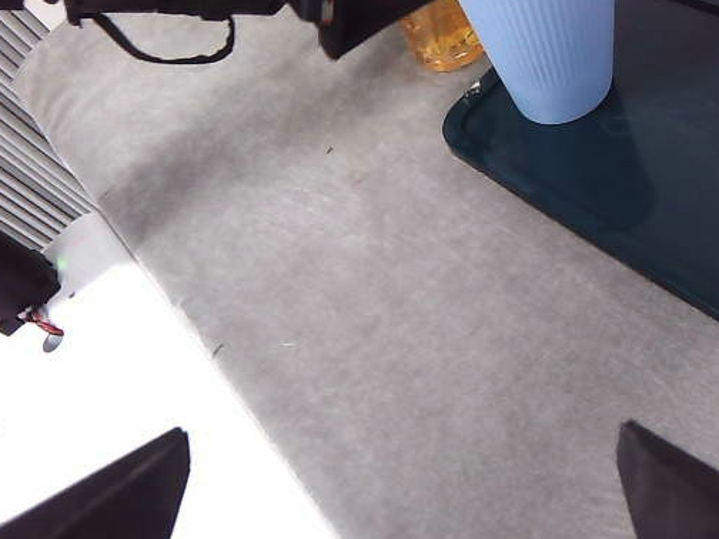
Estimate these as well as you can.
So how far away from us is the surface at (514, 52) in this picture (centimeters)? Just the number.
32.5
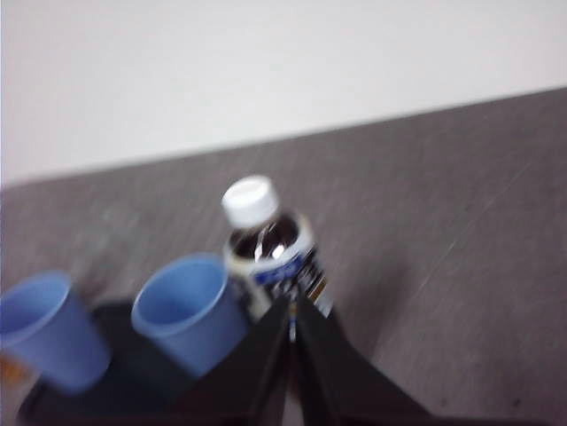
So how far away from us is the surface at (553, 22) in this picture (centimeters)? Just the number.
59.6
